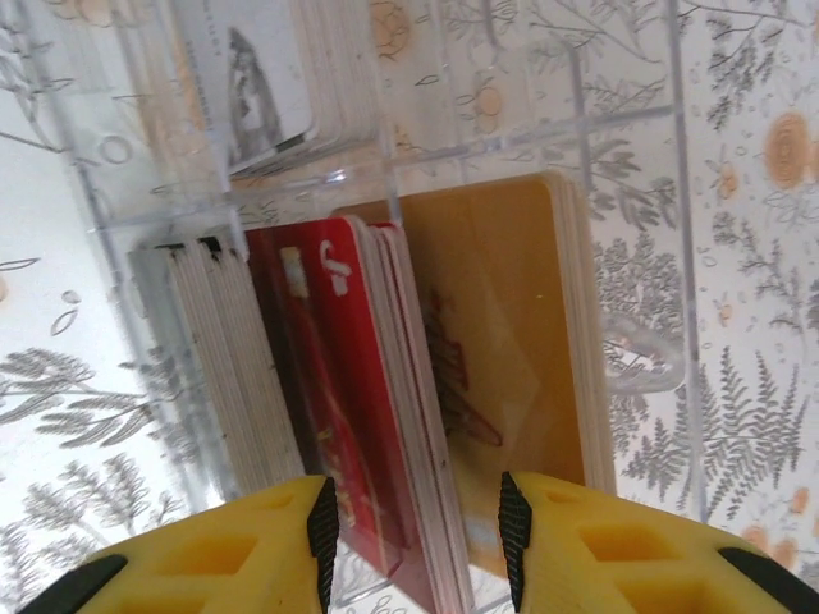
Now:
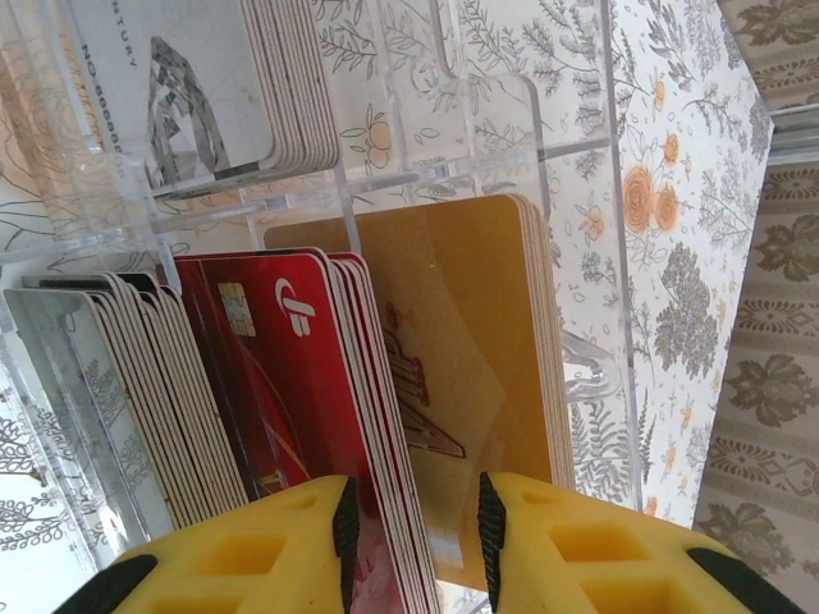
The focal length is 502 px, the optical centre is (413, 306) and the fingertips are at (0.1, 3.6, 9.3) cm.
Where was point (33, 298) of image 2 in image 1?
[146, 258]
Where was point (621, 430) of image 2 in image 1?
[758, 409]
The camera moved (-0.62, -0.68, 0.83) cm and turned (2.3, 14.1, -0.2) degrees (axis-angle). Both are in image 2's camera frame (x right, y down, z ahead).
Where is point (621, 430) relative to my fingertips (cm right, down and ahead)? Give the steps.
Same point in image 1: (758, 409)
Lens distortion: too large to triangulate
Depth by eye ~ 31.7 cm
Right of the camera ~ 13.3 cm
Down from the camera ~ 7.9 cm
Offset = (right, down, depth) - fingertips = (13.3, 7.9, 31.7) - (0.1, 3.6, 9.3) = (13.2, 4.3, 22.4) cm
Between the fingers? no
